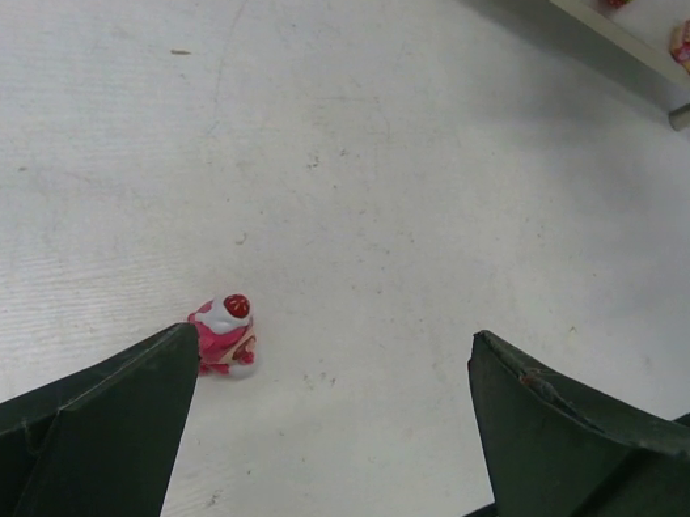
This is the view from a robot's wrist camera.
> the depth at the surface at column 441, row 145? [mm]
420 mm from the camera.
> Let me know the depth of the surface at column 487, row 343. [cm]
Around 12.8 cm.
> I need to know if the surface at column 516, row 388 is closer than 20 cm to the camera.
Yes
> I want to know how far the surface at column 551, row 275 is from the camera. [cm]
The camera is 44.1 cm from the surface at column 551, row 275.
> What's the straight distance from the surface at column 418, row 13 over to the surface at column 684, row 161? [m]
Roughly 0.354 m.
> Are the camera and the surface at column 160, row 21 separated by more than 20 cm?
Yes
